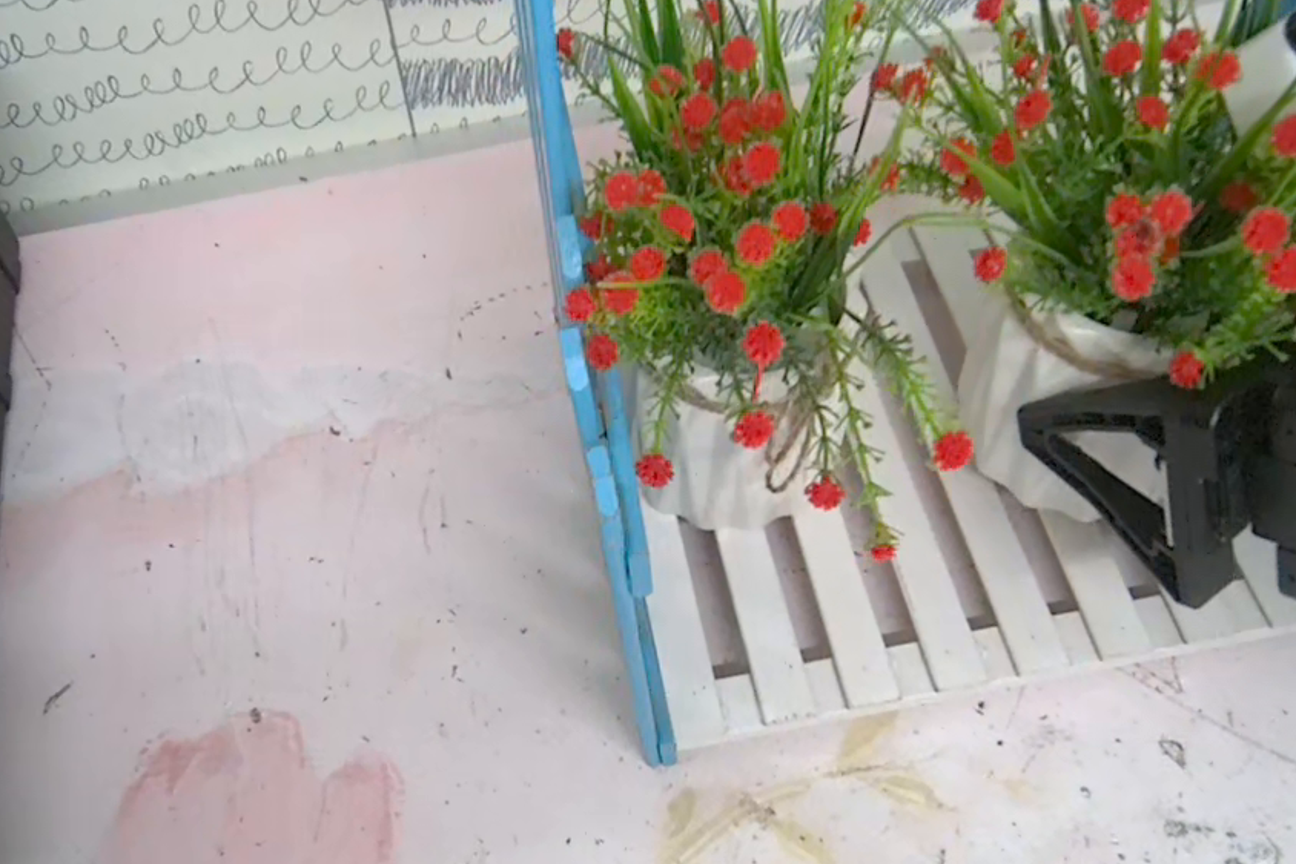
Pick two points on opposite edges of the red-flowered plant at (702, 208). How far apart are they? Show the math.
Real size ~ 8.5 cm
Endpoints: (579, 224), (891, 184)
Apparent size = sqrt((891 - 579)**2 + (224 - 184)**2) = 315 px
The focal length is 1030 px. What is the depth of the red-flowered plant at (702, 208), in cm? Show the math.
Depth = focal length * real size / apparent size = 1030 * 8.5 / 315 = 27.8 cm
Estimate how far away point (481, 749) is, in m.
0.385
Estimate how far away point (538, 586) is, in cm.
41.6
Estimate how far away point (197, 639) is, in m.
0.415
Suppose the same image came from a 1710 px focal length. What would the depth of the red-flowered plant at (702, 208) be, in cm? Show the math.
Depth = focal length * real size / apparent size = 1710 * 8.5 / 315 = 46.1 cm
